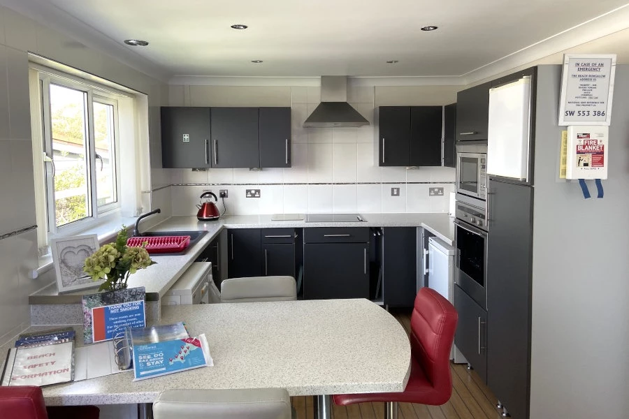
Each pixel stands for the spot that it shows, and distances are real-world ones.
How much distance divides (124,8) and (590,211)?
8.37 feet

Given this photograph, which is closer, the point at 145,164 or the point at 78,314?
the point at 78,314

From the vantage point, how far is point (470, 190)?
346 cm

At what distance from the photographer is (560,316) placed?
262 cm

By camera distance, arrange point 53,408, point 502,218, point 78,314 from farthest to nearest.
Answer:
point 502,218, point 78,314, point 53,408

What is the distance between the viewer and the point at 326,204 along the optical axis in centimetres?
548

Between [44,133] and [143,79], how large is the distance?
1580 millimetres

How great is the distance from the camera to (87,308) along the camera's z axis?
2.13 metres

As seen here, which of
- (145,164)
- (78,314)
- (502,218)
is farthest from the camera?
(145,164)

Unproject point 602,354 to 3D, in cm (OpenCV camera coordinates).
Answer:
(144, 73, 264)

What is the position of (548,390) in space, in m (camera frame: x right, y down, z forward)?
(1.18, 0.91, 2.66)

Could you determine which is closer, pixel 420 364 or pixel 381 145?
pixel 420 364

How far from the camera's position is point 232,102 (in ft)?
17.5

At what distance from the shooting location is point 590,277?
103 inches

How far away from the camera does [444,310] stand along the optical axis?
2.13 metres

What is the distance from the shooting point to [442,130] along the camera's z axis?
5016 mm

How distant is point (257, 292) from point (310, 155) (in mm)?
2745

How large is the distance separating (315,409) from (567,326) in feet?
4.61

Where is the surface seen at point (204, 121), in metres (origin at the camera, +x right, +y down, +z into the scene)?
(-1.04, -0.83, 4.98)

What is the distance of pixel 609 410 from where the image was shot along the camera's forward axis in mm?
2689

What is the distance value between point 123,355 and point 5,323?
707mm

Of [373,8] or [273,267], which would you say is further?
[273,267]

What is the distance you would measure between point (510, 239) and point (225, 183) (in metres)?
3.27
